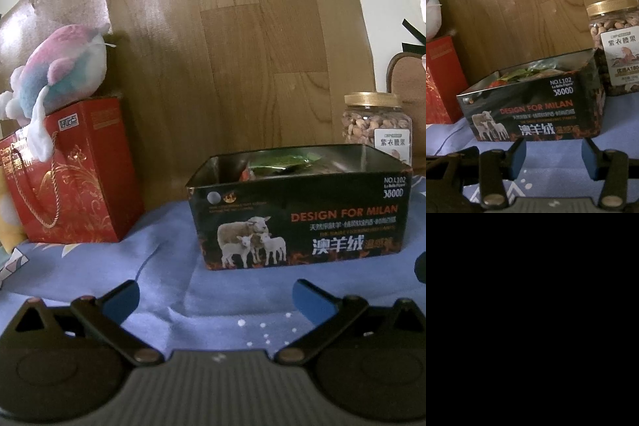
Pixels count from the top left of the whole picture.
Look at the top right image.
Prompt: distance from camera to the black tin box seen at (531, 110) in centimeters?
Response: Approximately 24.6 centimeters.

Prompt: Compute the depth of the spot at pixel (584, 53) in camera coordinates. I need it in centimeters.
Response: 30.6 centimeters from the camera.

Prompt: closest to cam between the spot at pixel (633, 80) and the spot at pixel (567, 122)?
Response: The spot at pixel (567, 122), by the look of it.

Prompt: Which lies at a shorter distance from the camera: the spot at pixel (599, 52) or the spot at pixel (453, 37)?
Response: The nearer one is the spot at pixel (599, 52).

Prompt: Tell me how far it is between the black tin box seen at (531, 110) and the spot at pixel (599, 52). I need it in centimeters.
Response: About 14.6 centimeters.

